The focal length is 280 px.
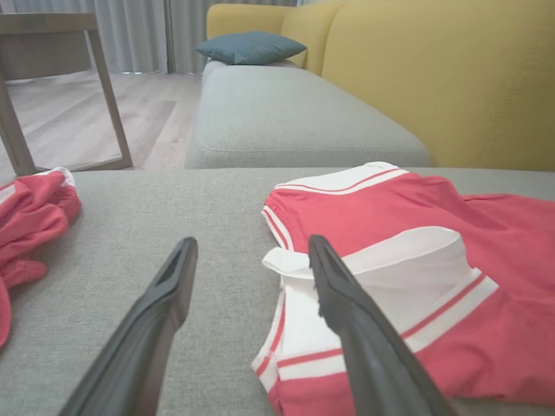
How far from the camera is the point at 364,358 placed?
65 millimetres

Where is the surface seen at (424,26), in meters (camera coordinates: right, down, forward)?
(0.382, -0.475, 0.775)

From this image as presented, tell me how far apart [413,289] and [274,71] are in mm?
1301

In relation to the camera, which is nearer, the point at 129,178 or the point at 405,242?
the point at 405,242

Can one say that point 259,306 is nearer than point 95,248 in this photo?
Yes

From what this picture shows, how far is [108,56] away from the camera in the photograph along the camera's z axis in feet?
10.13

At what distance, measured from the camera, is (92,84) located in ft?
8.44

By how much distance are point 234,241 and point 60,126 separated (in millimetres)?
1882

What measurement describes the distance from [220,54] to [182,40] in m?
2.10

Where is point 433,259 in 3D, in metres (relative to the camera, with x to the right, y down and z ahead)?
(0.097, 0.032, 0.182)

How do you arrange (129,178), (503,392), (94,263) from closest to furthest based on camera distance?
(503,392) < (94,263) < (129,178)

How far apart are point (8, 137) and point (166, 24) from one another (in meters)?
3.04

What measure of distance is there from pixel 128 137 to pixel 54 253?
1.47m

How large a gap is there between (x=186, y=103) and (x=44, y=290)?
2.22 metres

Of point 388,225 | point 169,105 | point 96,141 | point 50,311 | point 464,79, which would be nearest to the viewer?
point 50,311

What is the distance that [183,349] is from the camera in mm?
174

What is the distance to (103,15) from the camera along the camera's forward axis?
2.89 meters

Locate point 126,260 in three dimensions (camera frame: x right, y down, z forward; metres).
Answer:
(-0.132, 0.046, 0.234)

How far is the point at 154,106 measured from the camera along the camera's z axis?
2.05 metres

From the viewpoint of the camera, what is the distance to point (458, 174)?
454 millimetres

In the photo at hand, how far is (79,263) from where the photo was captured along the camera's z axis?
22.7 centimetres

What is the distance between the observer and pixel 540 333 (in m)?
0.18

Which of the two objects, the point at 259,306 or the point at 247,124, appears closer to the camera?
the point at 259,306
